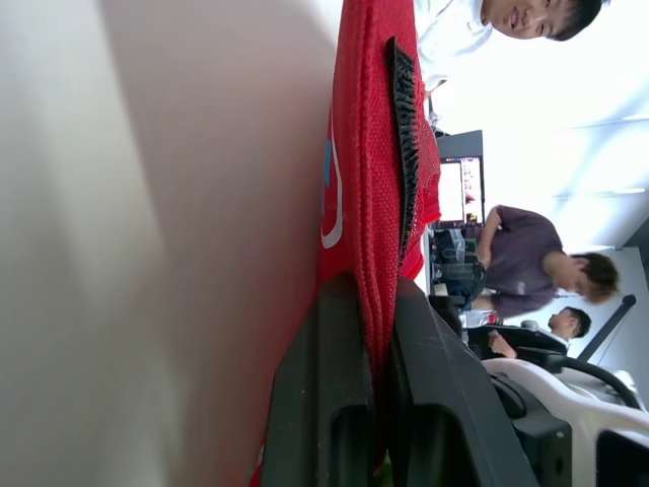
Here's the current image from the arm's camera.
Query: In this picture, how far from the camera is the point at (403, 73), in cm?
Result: 7.0 cm from the camera.
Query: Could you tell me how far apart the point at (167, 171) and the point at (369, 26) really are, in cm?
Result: About 5.3 cm, straight-line.
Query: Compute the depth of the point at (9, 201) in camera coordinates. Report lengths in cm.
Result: About 6.3 cm from the camera.
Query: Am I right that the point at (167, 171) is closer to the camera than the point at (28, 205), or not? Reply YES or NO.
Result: NO
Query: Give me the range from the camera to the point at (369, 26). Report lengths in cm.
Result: About 6.6 cm.
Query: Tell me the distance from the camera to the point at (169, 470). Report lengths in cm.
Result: Around 8.1 cm.
